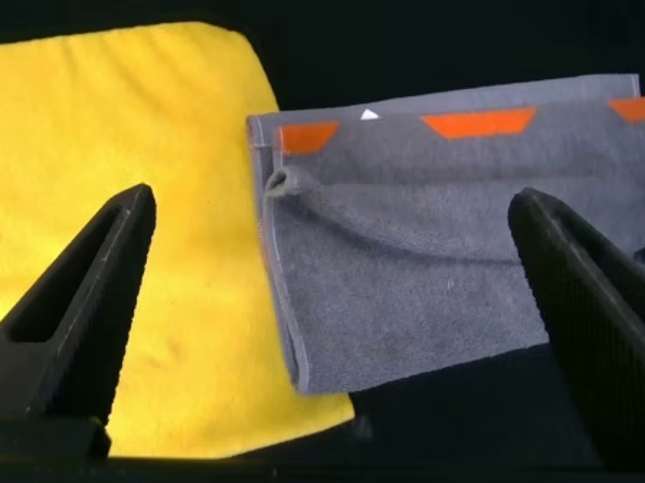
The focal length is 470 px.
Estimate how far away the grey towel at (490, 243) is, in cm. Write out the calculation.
Physical size ≈ 14.4 cm
Edge pixels: (463, 140), (517, 347)
Size in the image = √((517 - 463)² + (347 - 140)²) = 214 px
Depth = focal length · physical size / size in the image = 470 · 14.4 / 214 = 31.6 cm
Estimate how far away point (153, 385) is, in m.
0.258
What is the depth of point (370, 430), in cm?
28.5
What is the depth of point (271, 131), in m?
0.291
